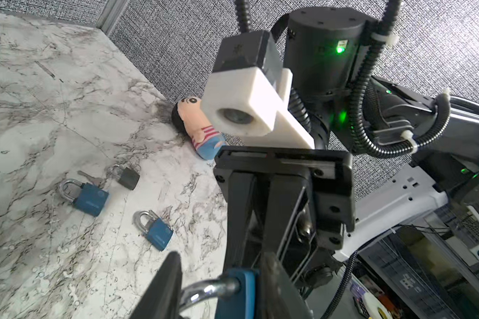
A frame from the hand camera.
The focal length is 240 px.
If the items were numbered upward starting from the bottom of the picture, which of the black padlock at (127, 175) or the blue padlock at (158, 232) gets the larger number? the black padlock
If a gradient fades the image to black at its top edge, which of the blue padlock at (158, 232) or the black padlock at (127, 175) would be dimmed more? the black padlock
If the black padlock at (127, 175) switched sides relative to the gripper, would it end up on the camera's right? yes
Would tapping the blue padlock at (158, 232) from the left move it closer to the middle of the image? yes
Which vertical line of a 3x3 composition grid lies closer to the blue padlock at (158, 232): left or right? left
